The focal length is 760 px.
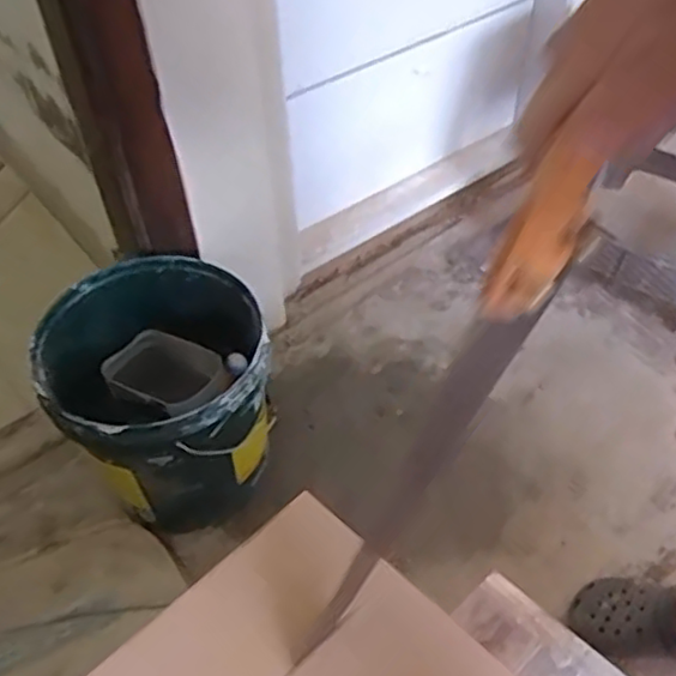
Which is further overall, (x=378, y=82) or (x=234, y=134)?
(x=378, y=82)

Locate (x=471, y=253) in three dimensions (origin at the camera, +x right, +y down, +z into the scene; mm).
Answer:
(271, -171, 1529)

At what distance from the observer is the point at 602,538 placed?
3.704 feet

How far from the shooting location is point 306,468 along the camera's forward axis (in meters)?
1.225

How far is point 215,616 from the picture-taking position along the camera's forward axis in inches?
17.65

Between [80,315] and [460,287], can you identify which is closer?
[80,315]

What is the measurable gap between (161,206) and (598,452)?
0.798 metres

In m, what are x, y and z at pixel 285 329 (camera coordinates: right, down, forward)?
(-0.098, -0.016, 1.444)

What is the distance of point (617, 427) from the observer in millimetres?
1283

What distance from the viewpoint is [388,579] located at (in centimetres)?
46.0

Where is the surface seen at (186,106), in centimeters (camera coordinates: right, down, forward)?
(-19.8, -30.3, 101.9)

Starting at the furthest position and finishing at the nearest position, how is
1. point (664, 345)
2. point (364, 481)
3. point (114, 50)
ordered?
1. point (664, 345)
2. point (364, 481)
3. point (114, 50)

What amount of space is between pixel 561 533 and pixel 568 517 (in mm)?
32

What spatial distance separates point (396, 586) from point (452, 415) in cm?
84.4

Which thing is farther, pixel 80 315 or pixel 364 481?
pixel 364 481

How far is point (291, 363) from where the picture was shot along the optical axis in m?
1.377

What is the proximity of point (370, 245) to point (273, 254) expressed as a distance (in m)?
0.342

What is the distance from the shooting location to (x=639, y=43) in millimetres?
332

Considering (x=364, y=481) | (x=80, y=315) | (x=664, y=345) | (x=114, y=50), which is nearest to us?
(x=114, y=50)

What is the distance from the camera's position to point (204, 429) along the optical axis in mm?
954

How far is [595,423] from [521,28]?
837 millimetres

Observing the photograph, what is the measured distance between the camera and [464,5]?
1.455 m

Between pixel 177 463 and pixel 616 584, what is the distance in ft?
2.084
